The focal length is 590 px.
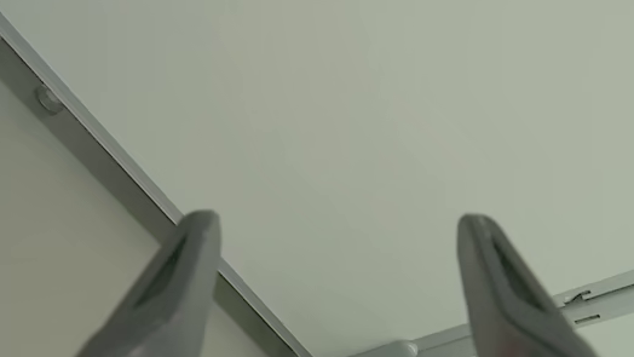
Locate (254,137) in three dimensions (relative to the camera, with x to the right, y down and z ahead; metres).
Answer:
(-0.076, -0.050, 0.737)

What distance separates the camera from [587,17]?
628 mm

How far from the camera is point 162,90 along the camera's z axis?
71.3 cm

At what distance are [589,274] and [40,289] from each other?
718mm

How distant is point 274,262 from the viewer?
84.2 centimetres

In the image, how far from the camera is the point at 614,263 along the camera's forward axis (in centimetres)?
79.9

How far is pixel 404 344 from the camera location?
2.989ft

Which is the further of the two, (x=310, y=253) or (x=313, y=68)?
(x=310, y=253)

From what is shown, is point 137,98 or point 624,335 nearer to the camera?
point 137,98

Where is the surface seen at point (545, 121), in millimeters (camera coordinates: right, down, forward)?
(269, -67, 698)

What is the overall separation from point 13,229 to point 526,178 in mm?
620

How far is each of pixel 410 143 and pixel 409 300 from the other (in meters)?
0.26

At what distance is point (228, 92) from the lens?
0.71 m

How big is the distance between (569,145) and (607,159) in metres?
0.05

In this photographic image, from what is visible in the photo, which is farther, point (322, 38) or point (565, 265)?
point (565, 265)

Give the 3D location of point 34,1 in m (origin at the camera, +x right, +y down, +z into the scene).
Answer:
(-0.312, -0.195, 0.669)

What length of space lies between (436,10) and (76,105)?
1.442 feet

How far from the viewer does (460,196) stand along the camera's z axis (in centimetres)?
76.2

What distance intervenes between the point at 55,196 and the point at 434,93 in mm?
489

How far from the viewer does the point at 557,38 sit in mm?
644

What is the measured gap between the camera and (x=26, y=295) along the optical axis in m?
0.65
